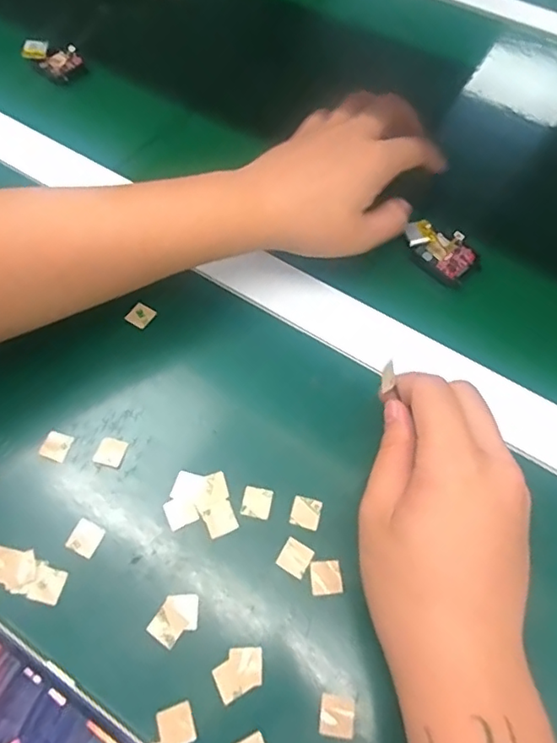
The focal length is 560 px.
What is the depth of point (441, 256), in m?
0.39
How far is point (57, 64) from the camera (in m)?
0.49
